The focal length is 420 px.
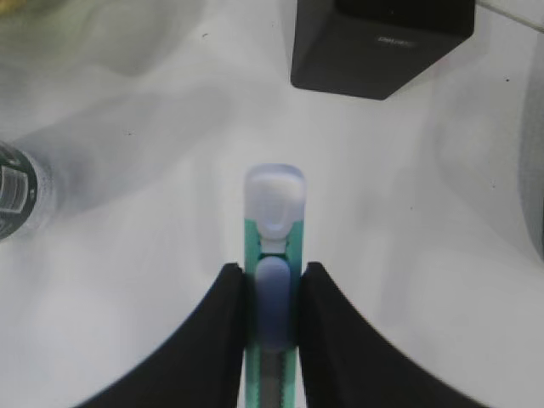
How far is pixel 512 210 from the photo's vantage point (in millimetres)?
317

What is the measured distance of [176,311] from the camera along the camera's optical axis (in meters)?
0.27

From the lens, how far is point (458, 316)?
30.1cm

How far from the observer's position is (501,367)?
0.987ft

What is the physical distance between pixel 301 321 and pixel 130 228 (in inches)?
7.71

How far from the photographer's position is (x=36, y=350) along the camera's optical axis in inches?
10.09

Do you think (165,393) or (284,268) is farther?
(284,268)

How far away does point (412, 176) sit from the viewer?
307mm

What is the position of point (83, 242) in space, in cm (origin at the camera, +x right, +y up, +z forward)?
(-12.1, -3.5, 26.8)

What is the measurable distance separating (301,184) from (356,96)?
21.9 cm

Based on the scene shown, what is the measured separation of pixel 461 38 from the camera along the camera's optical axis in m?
0.21

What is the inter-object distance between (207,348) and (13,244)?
23.8cm

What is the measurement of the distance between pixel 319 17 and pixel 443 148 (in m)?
0.15

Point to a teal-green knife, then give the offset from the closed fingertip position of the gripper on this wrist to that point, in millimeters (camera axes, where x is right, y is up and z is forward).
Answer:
(272, 221), offset (1, 17, -19)

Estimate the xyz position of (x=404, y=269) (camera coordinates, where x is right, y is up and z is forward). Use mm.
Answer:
(93, -58, 299)

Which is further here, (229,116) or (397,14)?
(229,116)

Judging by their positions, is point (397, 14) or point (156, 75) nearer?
point (397, 14)

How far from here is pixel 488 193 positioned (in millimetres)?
315
